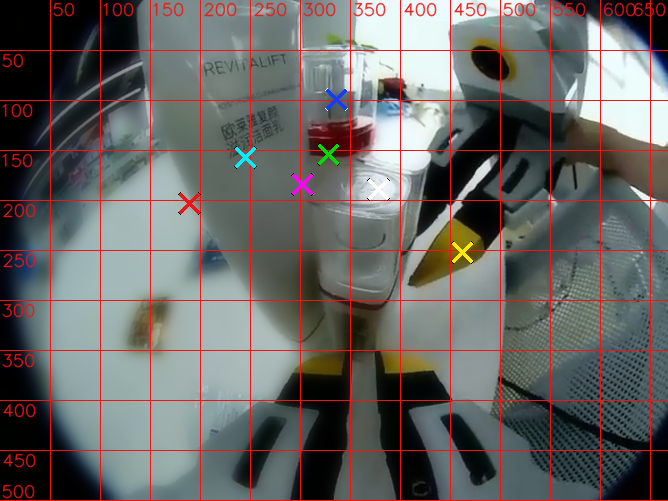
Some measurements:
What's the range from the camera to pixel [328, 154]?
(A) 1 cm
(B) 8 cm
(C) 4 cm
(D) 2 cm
(B) 8 cm
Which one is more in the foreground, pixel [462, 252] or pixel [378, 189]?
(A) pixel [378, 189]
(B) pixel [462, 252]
(A) pixel [378, 189]
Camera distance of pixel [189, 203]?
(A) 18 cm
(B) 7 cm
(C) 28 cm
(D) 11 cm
(C) 28 cm
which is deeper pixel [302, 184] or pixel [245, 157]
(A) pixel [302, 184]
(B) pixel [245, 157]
(A) pixel [302, 184]
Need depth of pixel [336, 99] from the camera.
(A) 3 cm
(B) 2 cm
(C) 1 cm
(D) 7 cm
(D) 7 cm
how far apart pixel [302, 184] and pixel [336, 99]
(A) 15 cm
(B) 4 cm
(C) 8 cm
(B) 4 cm
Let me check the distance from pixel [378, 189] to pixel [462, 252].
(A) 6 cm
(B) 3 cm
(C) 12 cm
(A) 6 cm
